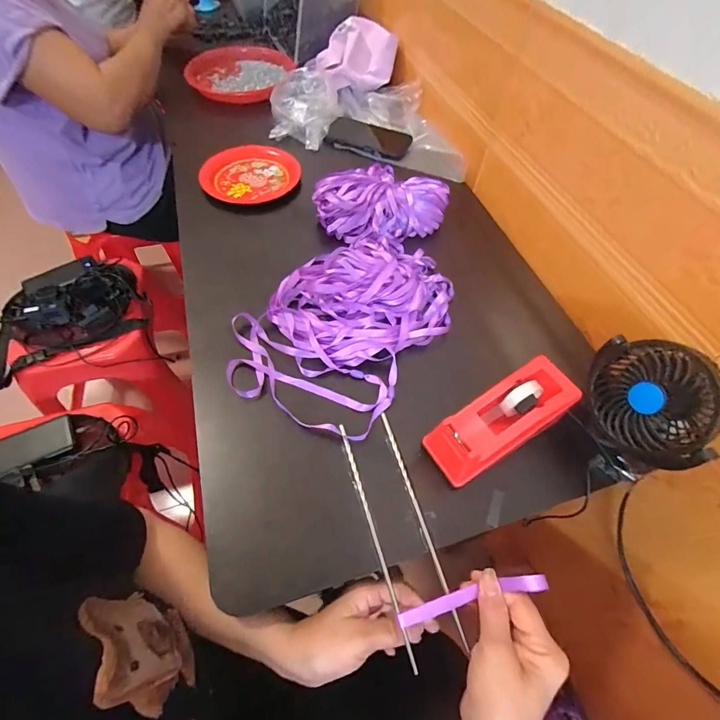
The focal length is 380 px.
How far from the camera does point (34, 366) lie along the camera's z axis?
2.613 ft

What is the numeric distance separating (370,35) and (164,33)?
48.2cm

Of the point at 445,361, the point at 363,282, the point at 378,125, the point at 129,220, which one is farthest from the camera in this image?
the point at 129,220

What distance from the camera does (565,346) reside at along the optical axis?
1.903 feet

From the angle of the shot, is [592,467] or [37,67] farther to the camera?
[37,67]

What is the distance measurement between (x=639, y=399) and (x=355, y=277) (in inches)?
13.45

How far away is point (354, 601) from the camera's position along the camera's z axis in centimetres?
34.8

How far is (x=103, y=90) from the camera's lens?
0.800 meters

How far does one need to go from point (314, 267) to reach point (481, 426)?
0.320 m

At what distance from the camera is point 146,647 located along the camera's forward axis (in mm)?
280

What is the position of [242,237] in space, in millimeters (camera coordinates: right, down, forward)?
(-211, -220, 692)

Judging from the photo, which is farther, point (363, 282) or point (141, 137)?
point (141, 137)

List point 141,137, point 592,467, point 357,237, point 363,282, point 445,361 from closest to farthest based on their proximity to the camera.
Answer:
point 592,467 < point 363,282 < point 357,237 < point 445,361 < point 141,137

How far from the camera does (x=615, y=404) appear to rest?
1.225ft

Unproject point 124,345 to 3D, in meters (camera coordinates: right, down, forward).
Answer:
(-0.513, -0.032, 0.837)

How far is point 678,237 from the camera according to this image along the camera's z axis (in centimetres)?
39.7

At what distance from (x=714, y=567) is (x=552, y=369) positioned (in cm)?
32.0

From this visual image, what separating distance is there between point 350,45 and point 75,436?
0.969m

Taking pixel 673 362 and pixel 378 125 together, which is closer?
pixel 673 362

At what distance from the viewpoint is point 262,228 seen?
0.664 metres

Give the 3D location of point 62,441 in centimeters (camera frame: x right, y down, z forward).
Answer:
(-53.4, 14.6, 69.0)

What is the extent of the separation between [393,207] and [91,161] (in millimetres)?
762

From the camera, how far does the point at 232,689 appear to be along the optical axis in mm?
411
